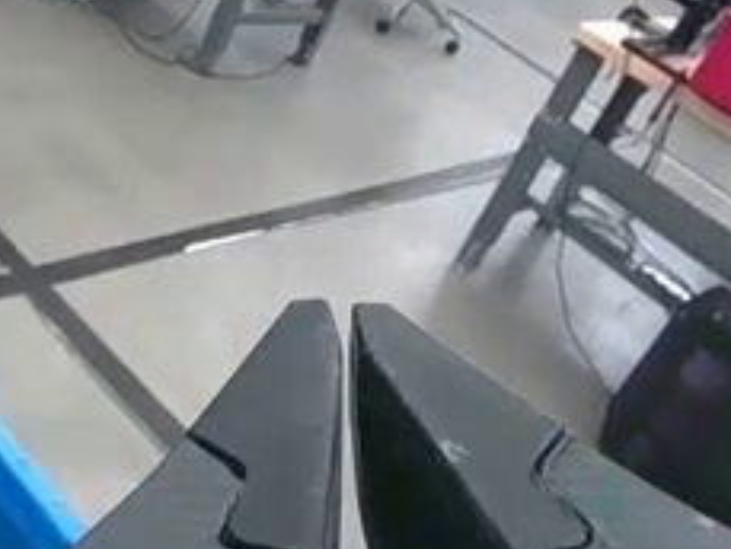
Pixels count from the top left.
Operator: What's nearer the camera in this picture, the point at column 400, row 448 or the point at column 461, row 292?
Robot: the point at column 400, row 448
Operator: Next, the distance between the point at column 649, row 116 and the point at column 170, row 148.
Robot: 1.62 metres
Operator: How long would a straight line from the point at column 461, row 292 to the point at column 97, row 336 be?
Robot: 1.25 metres
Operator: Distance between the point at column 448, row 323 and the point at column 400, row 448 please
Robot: 2.94 metres
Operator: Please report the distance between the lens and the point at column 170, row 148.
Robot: 3.12 metres
